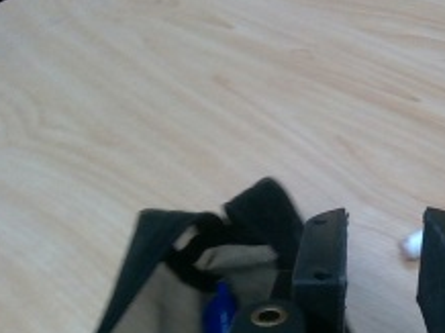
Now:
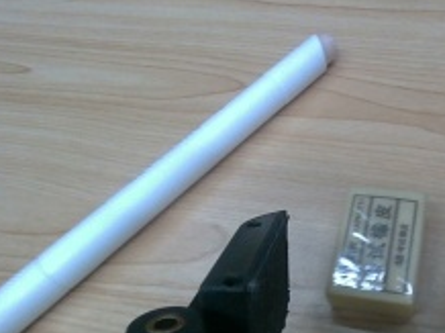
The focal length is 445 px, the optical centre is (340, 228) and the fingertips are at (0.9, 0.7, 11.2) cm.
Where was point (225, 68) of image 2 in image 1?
out of view
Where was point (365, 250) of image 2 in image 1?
out of view
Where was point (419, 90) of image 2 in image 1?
out of view
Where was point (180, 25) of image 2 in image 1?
out of view
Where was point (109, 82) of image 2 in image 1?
out of view
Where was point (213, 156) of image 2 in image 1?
out of view
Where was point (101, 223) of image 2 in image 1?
out of view
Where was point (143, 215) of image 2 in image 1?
out of view
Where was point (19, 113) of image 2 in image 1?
[414, 126]
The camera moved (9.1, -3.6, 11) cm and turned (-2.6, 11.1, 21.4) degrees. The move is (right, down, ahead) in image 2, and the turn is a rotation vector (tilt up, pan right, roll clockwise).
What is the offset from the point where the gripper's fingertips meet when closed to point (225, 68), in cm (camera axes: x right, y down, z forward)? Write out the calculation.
Same point in image 1: out of view, so can't triangulate
Depth by eye ~ 17.4 cm
Right of the camera = (x - centre x) * depth / focal length = (225 - 340) * 17.4 / 445 = -4.5 cm
Down from the camera = (y - centre y) * depth / focal length = (68 - 228) * 17.4 / 445 = -6.3 cm
From the fingertips = (right, down, depth) - fingertips = (-4.5, -6.3, 17.4) - (0.9, 0.7, 11.2) = (-5.4, -7.0, 6.2) cm
Between the fingers? no
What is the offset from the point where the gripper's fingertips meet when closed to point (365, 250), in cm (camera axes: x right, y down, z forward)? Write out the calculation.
Same point in image 1: out of view, so can't triangulate
Depth by eye ~ 11.4 cm
Right of the camera = (x - centre x) * depth / focal length = (365 - 340) * 11.4 / 445 = 0.6 cm
Down from the camera = (y - centre y) * depth / focal length = (250 - 228) * 11.4 / 445 = 0.6 cm
From the fingertips = (right, down, depth) - fingertips = (0.6, 0.6, 11.4) - (0.9, 0.7, 11.2) = (-0.3, -0.1, 0.2) cm
Between the fingers? yes
